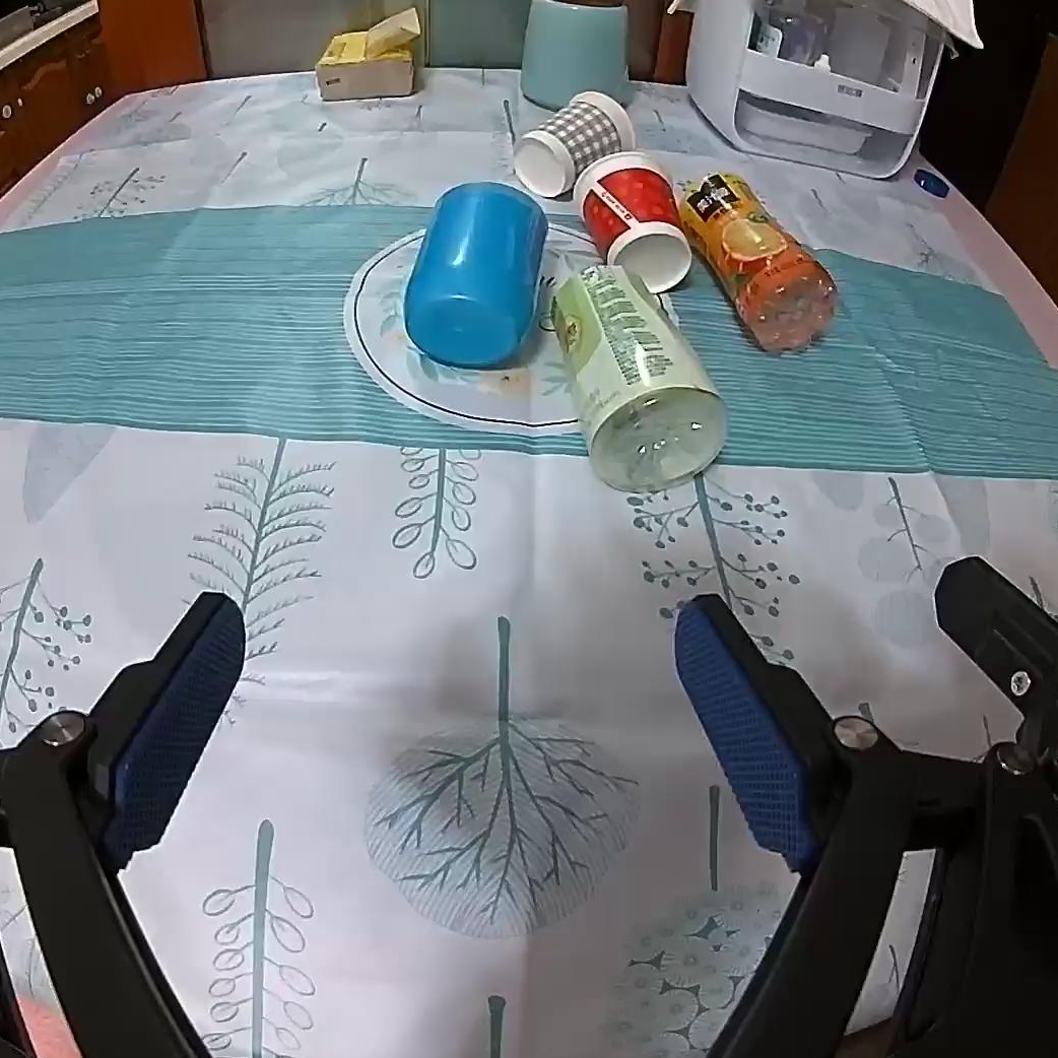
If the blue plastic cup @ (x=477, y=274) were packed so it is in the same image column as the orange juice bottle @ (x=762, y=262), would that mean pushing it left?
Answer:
no
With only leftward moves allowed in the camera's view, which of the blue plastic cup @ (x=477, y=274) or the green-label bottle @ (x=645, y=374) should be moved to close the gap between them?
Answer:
the green-label bottle
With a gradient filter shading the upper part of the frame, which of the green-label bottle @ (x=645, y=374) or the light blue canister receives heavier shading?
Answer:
the light blue canister
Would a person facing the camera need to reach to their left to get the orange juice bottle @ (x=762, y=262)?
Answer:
yes
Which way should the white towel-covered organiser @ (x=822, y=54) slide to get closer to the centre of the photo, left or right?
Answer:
left
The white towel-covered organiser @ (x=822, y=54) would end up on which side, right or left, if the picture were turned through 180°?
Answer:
left
